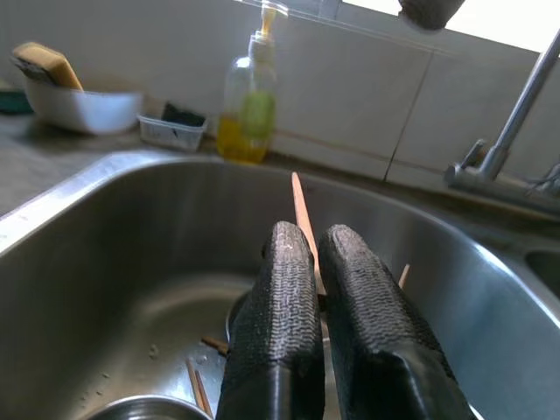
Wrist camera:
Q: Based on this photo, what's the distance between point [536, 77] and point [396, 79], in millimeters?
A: 162 millimeters
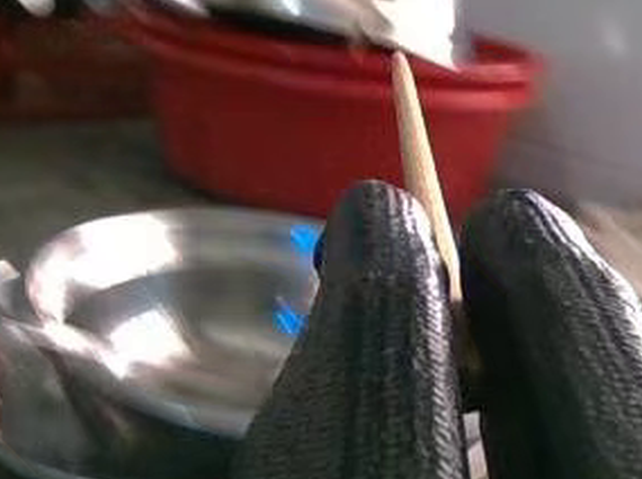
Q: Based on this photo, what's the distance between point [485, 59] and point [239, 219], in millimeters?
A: 375 millimeters
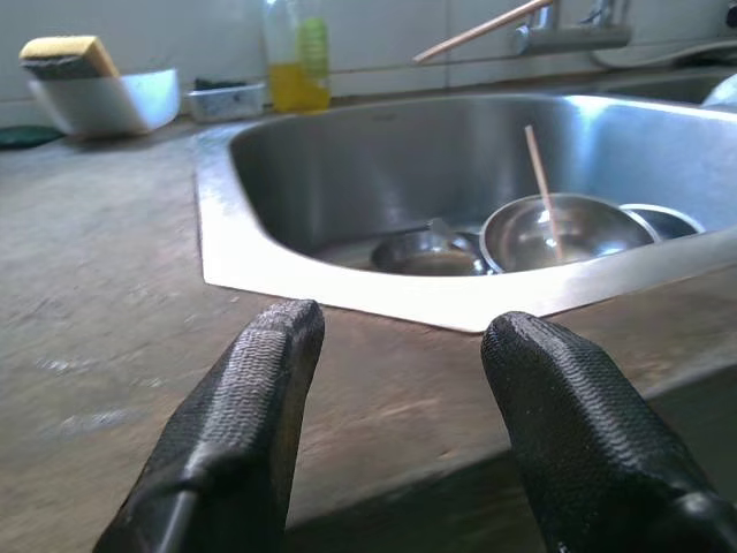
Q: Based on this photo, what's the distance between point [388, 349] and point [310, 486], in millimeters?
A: 47 millimeters
